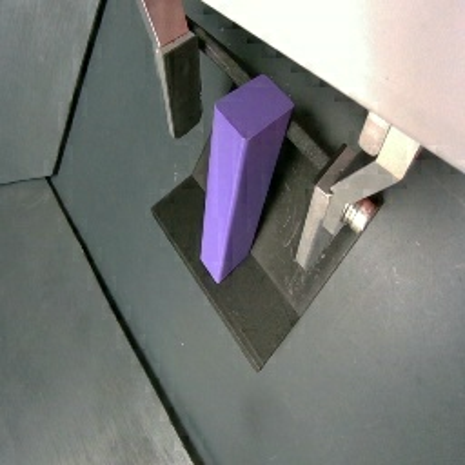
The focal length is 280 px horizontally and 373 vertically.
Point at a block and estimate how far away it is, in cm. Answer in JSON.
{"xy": [251, 124], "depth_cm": 11.8}
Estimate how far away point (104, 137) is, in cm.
29.9
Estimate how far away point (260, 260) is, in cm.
20.6
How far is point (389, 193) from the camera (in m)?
0.17
